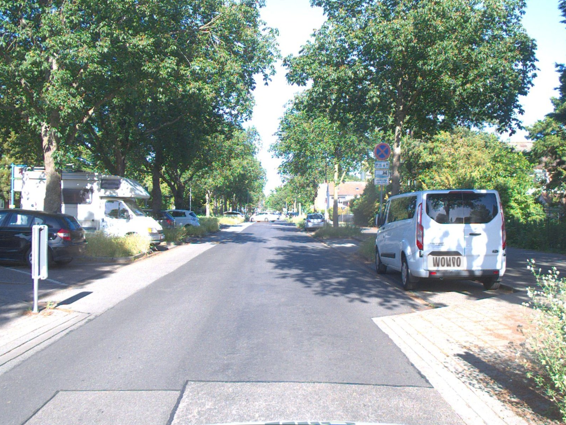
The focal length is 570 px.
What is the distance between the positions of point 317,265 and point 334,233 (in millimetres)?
18516

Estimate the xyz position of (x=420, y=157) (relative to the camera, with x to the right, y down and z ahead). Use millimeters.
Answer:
(9284, -3571, 38710)

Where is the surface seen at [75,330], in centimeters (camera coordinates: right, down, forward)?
(-281, 152, 773)

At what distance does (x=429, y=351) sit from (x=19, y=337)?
16.2 feet

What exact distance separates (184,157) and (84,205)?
14.2 metres

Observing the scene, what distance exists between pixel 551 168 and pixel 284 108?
16959 millimetres

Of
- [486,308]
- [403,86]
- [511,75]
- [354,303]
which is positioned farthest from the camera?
[403,86]

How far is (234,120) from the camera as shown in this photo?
28017 millimetres

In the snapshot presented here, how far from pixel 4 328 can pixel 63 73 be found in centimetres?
960

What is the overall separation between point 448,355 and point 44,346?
4616 millimetres

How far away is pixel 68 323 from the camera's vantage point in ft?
26.3

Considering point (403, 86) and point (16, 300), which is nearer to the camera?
point (16, 300)

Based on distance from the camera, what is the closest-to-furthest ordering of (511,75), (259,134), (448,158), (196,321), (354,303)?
1. (196,321)
2. (354,303)
3. (511,75)
4. (448,158)
5. (259,134)

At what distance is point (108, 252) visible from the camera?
17.6 meters

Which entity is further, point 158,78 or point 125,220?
point 125,220

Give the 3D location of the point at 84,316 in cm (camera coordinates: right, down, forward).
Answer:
(-299, 148, 860)

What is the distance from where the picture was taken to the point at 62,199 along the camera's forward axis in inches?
877

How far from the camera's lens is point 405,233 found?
12.2 m

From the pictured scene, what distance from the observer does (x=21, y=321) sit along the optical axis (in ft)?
26.5

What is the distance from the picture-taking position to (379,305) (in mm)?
9907

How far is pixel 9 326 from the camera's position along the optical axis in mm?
7689

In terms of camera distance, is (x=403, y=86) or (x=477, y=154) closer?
(x=403, y=86)

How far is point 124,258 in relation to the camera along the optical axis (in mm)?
17620
